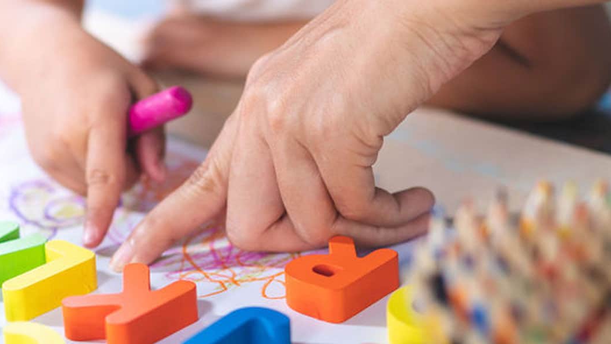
**Estimate the real-world distance between the yellow letter at [50, 282] and the pink crayon at [159, 109]. [millimetres] Roughly is fine. Write numbers in words.**
one hundred millimetres

**Please estimate how far point [256, 146] lies from point [405, 46]. [millimetres] Roughly is fine. Write numbers in words.**
sixty-five millimetres

**Tell me how far into the scene the yellow letter at [50, 282] sits, measured from the camera. [millimetres] Roughly is fine. Write numbers in words.**
four hundred ninety-one millimetres

**distance camera the pink crayon
[millimetres] Roughly is fine. Write numbers in words.**
five hundred sixty-three millimetres

**What is the true 3D distance from point [5, 169] to point [565, 312]? [millimetres] Roughly is fine. Write numbers in words.**
three hundred nine millimetres

**What's the z-distance of point [565, 312] from the camera? [millimetres] Roughly is fine. Write numbers in words.**
three hundred sixty-three millimetres

